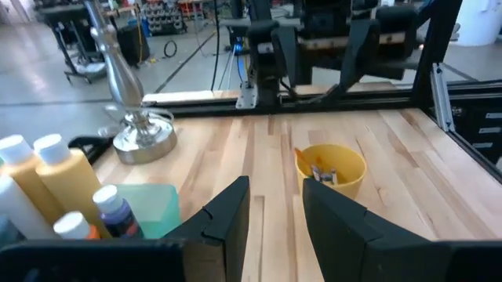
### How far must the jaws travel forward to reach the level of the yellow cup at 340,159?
211 mm

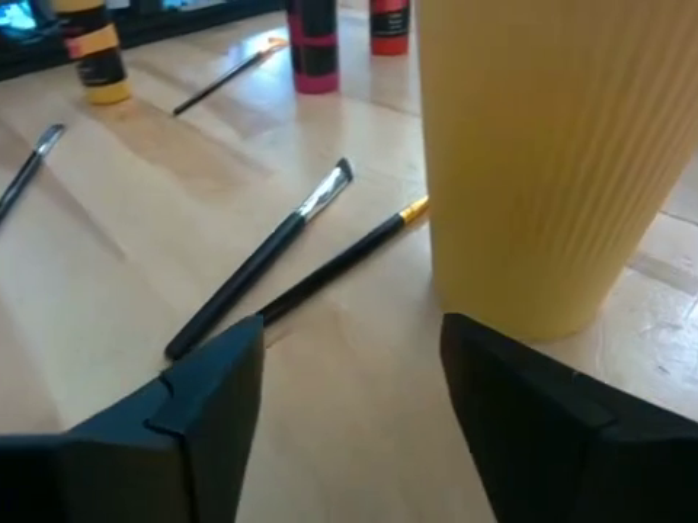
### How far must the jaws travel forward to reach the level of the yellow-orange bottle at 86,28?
253 mm

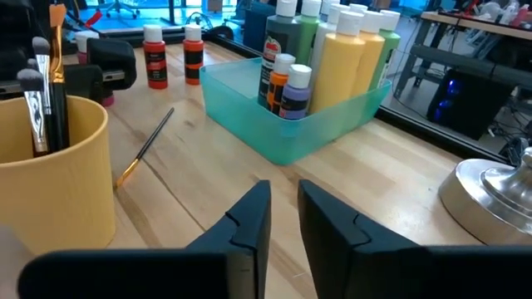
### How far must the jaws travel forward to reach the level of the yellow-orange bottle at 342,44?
236 mm

